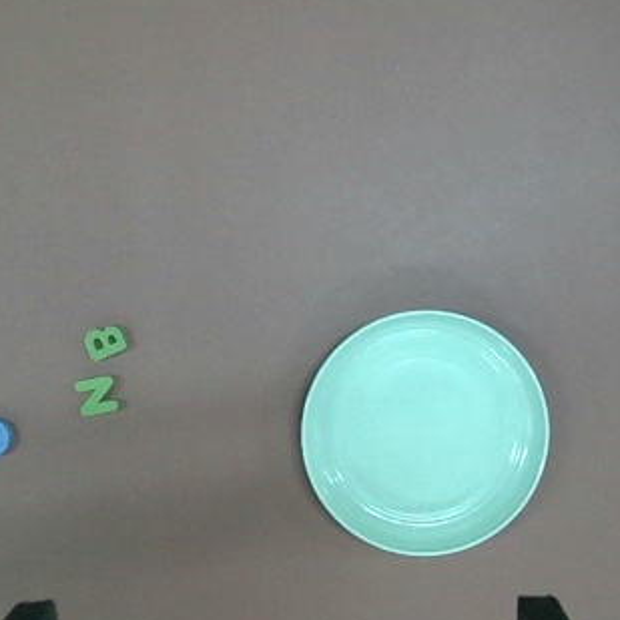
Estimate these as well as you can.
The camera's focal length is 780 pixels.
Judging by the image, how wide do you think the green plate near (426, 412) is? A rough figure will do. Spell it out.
twenty centimetres

